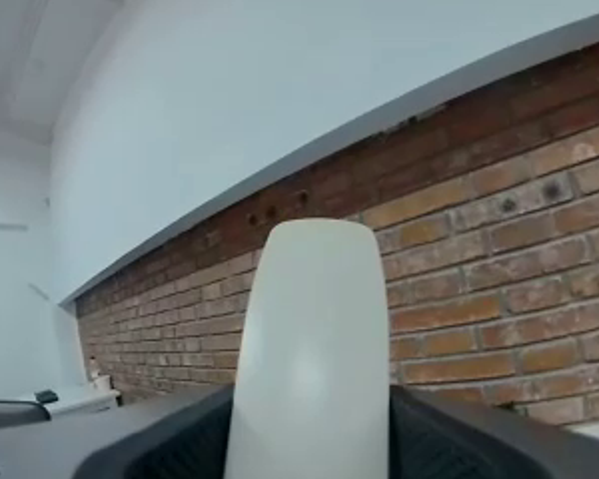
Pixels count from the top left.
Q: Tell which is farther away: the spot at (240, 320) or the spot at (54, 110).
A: The spot at (54, 110).
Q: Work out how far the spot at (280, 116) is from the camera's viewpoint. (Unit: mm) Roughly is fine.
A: 666 mm.
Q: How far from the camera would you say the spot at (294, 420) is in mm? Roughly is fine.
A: 78 mm.
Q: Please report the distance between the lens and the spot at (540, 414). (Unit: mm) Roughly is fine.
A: 437 mm.
